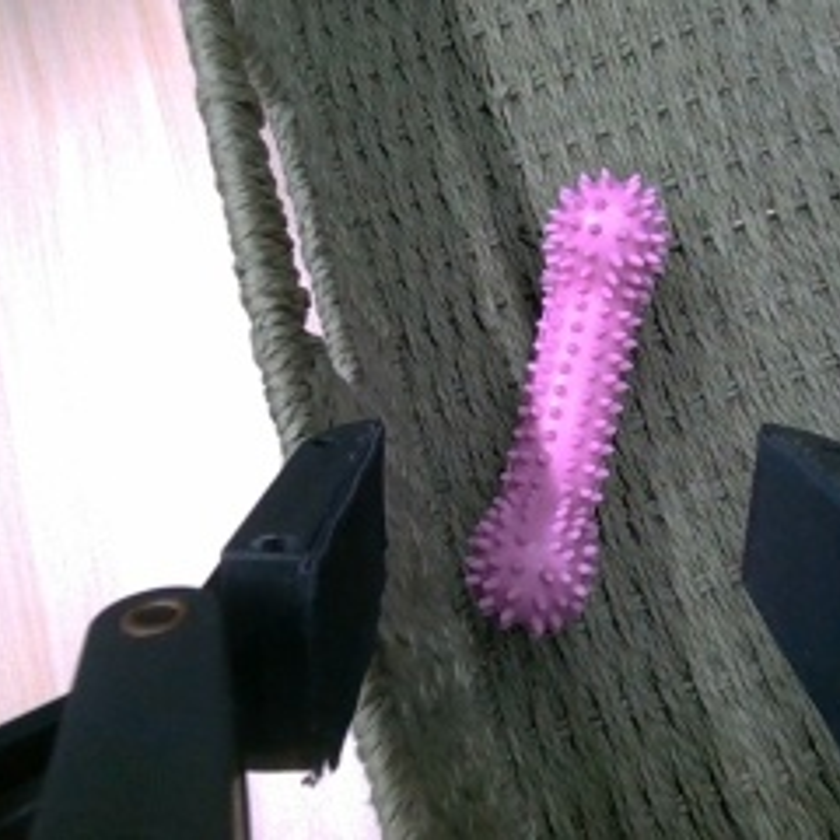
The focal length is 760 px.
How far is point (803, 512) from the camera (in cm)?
9.0
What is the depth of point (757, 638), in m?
0.216
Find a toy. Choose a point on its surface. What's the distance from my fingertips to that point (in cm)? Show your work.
Where the fingertips would meet: at (552, 464), depth ≈ 11.2 cm
Toy: at (568, 460), depth ≈ 18.8 cm
Forward = object depth - fingertip depth = 18.8 - 11.2 = 7.6 cm
Right of the fingertips ≈ 1.0 cm
Down from the fingertips ≈ 0.4 cm
Total distance = √(forward² + right² + down²) = √(7.6² + 1.0² + 0.4²) = 7.7 cm
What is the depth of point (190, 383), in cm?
26.2
